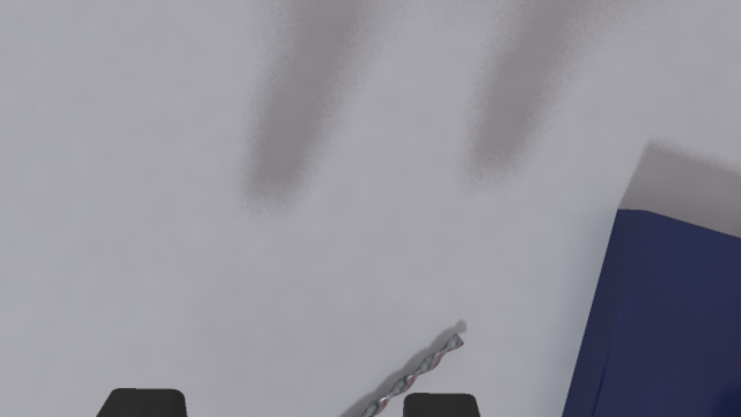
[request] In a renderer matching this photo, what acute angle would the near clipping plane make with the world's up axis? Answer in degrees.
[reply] 83°
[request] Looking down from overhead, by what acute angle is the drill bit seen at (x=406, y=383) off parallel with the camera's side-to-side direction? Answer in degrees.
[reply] 38°
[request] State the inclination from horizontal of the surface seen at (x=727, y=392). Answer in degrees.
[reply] 0°
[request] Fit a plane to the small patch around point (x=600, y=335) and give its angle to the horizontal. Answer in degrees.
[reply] 90°
